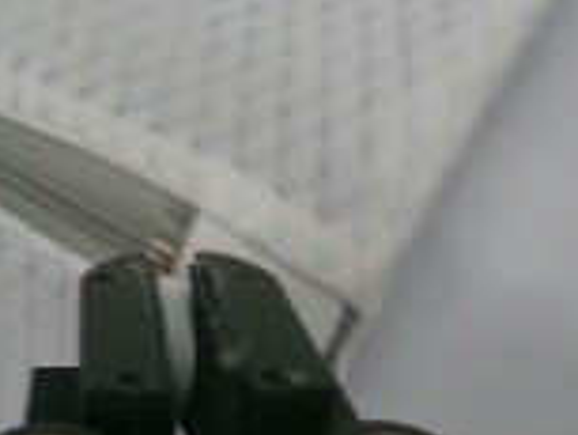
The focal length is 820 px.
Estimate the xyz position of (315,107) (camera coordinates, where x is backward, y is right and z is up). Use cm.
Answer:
(-14.4, 0.4, 1.8)

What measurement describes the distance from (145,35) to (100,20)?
0.012 metres

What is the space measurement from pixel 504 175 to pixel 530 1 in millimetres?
32

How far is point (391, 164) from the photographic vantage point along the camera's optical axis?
0.131m

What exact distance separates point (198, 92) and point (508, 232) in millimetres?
60

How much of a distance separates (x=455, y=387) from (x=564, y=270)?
0.077ft

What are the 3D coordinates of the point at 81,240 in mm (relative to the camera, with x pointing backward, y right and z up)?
(-148, -38, -4)

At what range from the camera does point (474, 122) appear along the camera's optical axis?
0.144 meters

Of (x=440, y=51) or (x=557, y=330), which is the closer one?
(x=557, y=330)

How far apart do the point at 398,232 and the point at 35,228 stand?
7.1 centimetres

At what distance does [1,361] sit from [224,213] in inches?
1.91

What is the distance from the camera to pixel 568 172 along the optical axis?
13.7cm

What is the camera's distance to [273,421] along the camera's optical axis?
7.3 centimetres

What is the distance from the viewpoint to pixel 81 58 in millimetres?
169

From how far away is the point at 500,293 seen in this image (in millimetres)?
130

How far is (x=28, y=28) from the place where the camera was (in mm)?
177

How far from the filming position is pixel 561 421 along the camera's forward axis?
0.393ft

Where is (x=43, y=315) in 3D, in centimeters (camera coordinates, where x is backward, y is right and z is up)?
(-14.1, -4.4, -1.7)

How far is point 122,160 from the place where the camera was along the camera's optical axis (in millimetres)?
153
